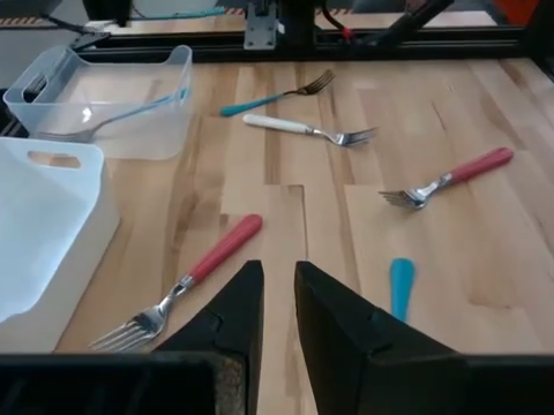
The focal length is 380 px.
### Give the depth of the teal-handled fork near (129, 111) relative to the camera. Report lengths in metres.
0.407 m

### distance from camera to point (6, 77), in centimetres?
220.0 cm

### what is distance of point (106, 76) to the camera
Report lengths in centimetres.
56.5 cm

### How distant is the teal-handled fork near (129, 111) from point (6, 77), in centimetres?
246.6 cm

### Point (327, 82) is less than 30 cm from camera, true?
nope

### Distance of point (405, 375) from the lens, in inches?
1.9 in

